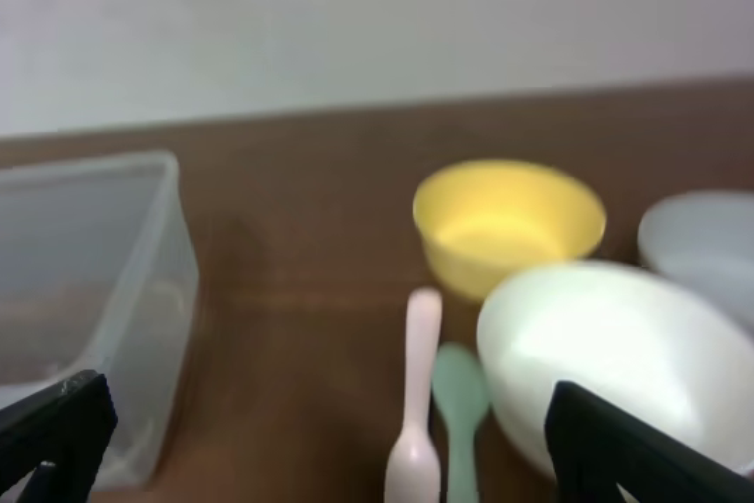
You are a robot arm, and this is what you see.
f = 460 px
Query: If the camera swivels sideways, in which direction, left or right, is the yellow cup lost before it is ever centred?
Result: left
Query: If this photo were printed on thin paper and viewed from the front, which side would the yellow cup be on, left or right?
Result: right
